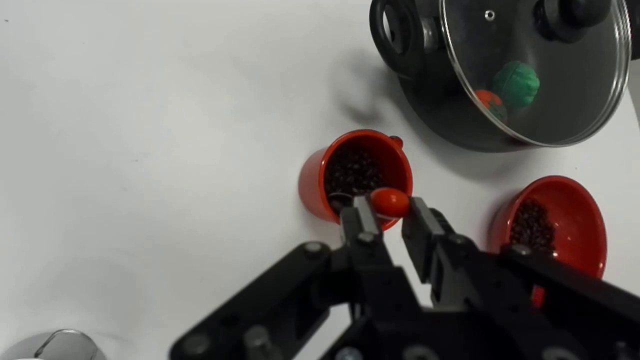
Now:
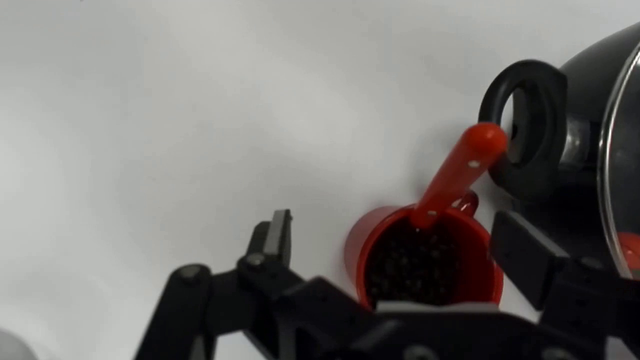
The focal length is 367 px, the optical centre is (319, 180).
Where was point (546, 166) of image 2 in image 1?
[418, 51]
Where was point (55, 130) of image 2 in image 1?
[25, 146]
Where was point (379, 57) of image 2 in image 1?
[279, 14]
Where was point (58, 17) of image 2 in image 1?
out of view
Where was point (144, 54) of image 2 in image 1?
[84, 58]
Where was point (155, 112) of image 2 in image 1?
[114, 104]
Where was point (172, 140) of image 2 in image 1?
[138, 124]
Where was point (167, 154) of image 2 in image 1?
[138, 137]
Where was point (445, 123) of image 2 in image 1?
[342, 52]
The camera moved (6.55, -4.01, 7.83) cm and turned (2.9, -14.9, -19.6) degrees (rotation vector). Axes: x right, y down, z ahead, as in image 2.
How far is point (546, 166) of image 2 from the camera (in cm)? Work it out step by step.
Match in image 1: (418, 51)
Lens distortion: small
With the camera's turn undone = (418, 51) rotated by (-2.9, 14.9, 19.6) degrees = (568, 119)
Parallax in y = 119 − 166 = -47 px
Pixels from centre = 119 − 180 = -61 px
Depth = (focal length × move down − pixels from centre × move ahead) ÷ parallax = (367 × (-4.01) − (-61) × 7.83) ÷ (-47) = (-1471.67 − (-477.63)) ÷ (-47) = -994.04 ÷ (-47) = 21.1 cm
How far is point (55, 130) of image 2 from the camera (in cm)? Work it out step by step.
Match in image 1: (25, 146)
Lens distortion: small
With the camera's turn undone = (25, 146) rotated by (-2.9, 14.9, 19.6) degrees = (177, 100)
Parallax in x = 177 − 55 = 122 px
Pixels from centre = 177 − 319 = -142 px
Depth = (focal length × move right − pixels from centre × move ahead) ÷ parallax = (367 × 6.55 − (-142) × 7.83) ÷ 122 = (2403.85 − (-1111.86)) ÷ 122 = 3515.71 ÷ 122 = 28.8 cm
